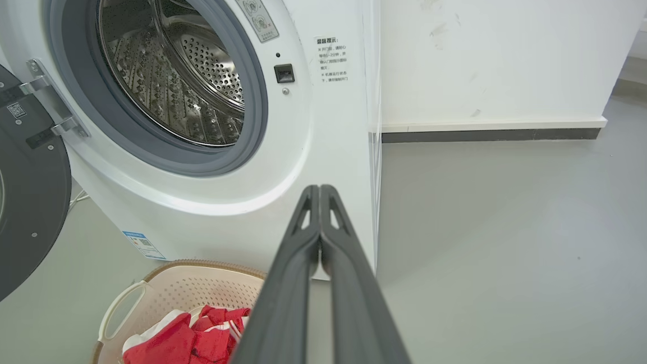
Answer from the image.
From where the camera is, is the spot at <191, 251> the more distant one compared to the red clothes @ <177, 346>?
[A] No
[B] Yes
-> [B]
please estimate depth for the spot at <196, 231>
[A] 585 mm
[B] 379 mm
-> [A]
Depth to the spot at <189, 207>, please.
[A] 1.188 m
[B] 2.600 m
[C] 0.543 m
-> [C]
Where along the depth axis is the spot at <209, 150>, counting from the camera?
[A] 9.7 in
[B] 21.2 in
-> [B]
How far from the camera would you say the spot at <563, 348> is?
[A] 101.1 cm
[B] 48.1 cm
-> [B]
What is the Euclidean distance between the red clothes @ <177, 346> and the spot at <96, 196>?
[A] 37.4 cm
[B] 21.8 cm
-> [A]
